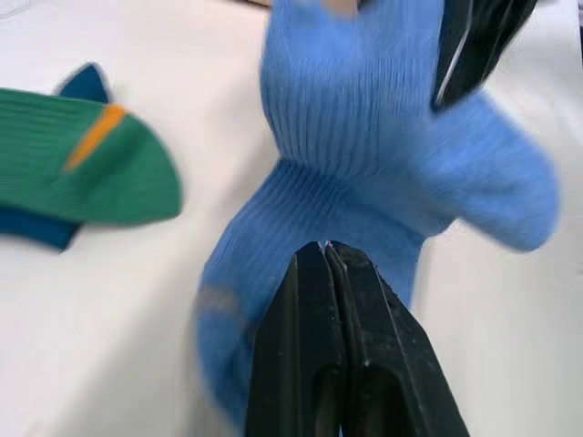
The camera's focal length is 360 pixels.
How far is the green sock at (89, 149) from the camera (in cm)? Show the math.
Real size ≈ 5.2 cm
Endpoints: (79, 221), (96, 103)
Apparent size = √((96 - 79)² + (221 - 103)²) = 119 px
Distance from the camera = focal length · real size / apparent size = 360 · 5.2 / 119 = 15.7 cm
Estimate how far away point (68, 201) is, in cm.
14.7
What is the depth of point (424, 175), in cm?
10.2
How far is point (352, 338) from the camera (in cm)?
6.1
